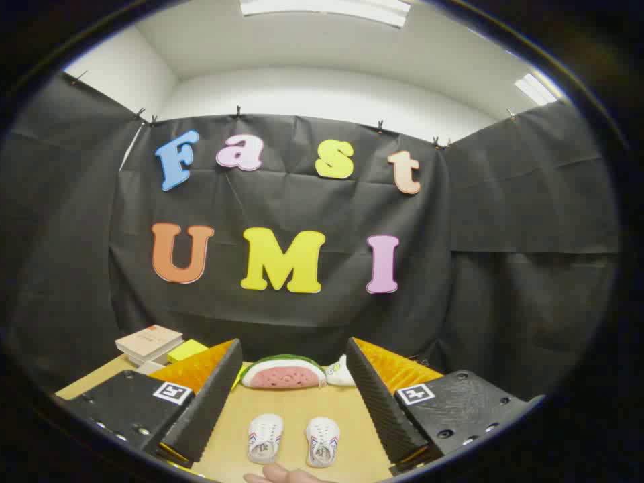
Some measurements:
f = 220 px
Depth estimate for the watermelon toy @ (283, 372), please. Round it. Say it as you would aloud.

Fifty-seven centimetres.

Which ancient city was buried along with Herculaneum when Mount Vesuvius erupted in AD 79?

Pompeii was buried by the eruption.

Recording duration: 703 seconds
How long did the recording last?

703 seconds

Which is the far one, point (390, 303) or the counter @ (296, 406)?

Point (390, 303).

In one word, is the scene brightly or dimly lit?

Brightly

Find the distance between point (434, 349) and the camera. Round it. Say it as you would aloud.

Ninety-five centimetres.

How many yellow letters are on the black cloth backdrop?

There are two yellow letters on the backdrop.

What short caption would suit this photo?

Gripper facing small shoes on a table

